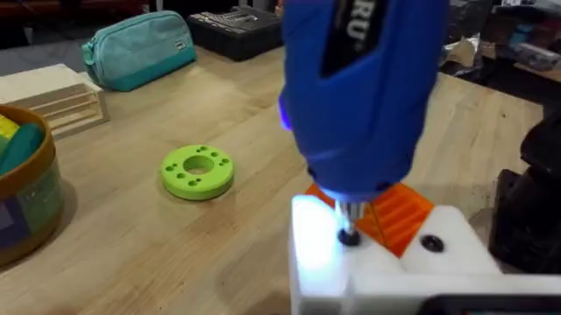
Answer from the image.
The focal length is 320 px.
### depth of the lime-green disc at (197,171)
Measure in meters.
approximately 0.413 m

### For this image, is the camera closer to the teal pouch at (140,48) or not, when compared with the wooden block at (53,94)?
nope

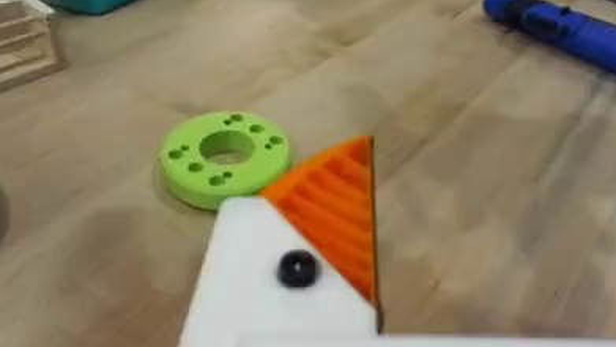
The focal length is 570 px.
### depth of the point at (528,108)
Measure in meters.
approximately 0.508 m

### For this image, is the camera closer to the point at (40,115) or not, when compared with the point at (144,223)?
nope

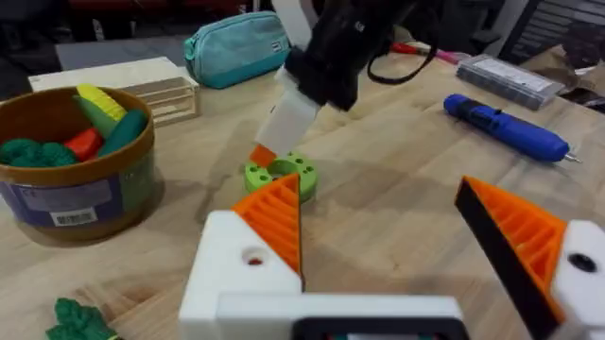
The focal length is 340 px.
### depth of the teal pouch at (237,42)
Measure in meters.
approximately 0.601 m

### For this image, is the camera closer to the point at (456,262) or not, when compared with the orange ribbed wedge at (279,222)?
nope

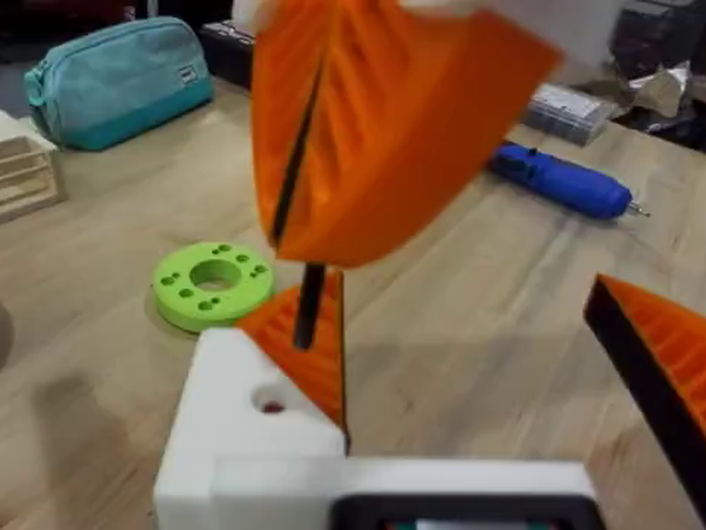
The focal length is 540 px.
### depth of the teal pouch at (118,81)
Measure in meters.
approximately 0.559 m

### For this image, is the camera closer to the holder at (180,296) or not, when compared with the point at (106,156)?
yep

